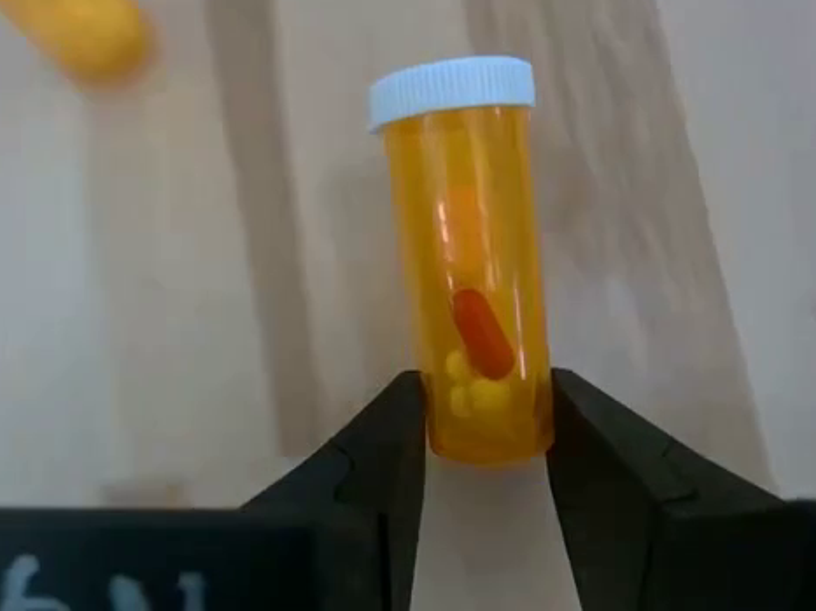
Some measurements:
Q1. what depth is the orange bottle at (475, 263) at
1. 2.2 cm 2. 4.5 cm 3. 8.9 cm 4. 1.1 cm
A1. 3.

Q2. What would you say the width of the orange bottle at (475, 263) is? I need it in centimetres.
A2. 2.1 cm

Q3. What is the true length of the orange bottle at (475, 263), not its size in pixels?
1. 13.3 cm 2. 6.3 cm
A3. 2.

